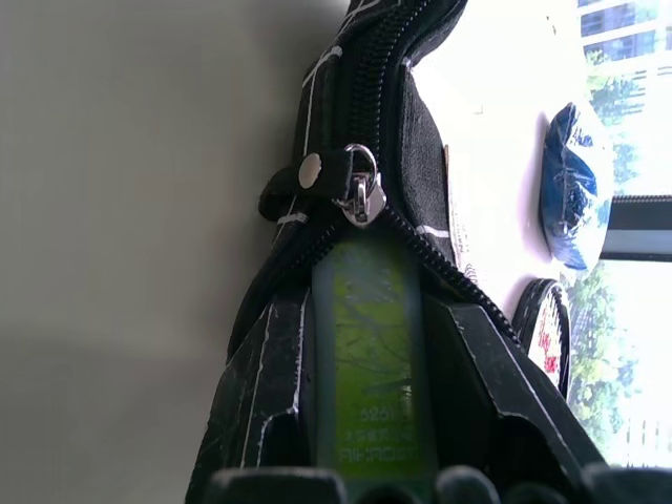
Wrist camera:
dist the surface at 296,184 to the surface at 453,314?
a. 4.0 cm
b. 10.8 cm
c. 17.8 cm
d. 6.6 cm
a
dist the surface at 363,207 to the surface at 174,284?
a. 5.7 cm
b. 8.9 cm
a
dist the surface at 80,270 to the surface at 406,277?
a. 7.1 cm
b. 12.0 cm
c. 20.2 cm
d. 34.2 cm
a
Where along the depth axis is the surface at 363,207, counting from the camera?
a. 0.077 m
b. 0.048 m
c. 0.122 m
a
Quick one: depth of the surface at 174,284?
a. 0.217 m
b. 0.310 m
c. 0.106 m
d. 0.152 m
c
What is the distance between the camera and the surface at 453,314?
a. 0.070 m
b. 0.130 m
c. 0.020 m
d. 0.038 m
a
